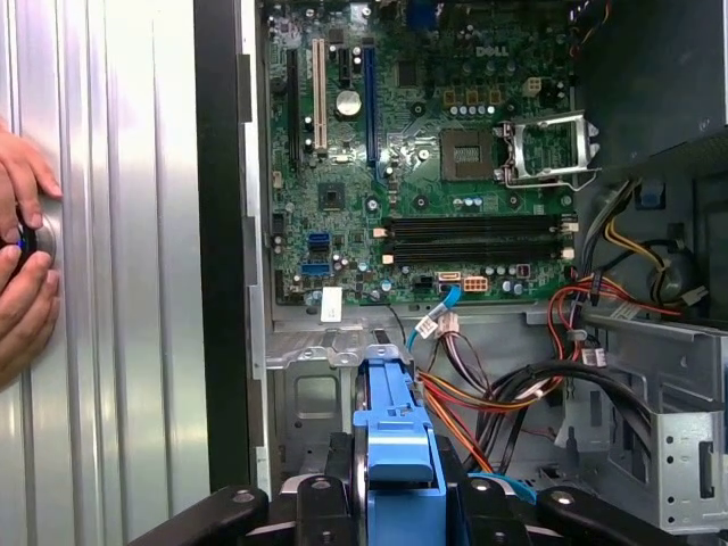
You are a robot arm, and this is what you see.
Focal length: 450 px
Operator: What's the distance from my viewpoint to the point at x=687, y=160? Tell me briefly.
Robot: Depth: 29.9 cm.
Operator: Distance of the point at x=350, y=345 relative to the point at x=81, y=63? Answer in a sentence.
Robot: I'd say 33.5 cm.
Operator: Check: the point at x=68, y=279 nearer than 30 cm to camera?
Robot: No
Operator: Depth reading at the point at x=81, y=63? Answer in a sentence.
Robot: The camera is 37.4 cm from the point at x=81, y=63.
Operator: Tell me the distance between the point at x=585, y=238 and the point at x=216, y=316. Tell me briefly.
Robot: Straight line: 30.3 cm.
